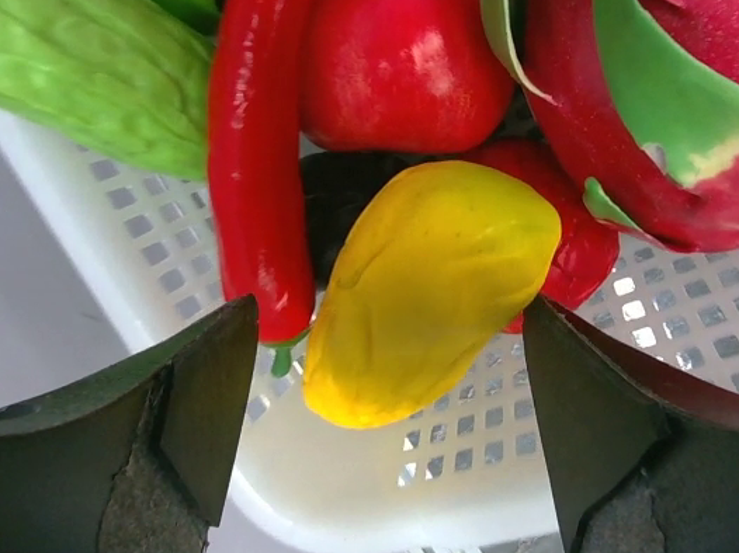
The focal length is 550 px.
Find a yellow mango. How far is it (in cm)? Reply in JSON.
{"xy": [446, 256], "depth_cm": 12.8}
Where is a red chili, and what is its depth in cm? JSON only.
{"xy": [254, 125], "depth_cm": 14.7}
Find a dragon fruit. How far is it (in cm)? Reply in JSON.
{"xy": [683, 30], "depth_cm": 10.6}
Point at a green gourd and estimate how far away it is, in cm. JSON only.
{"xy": [45, 37], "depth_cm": 12.9}
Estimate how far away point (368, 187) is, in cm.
18.8
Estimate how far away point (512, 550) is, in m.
0.29
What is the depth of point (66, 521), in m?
0.06
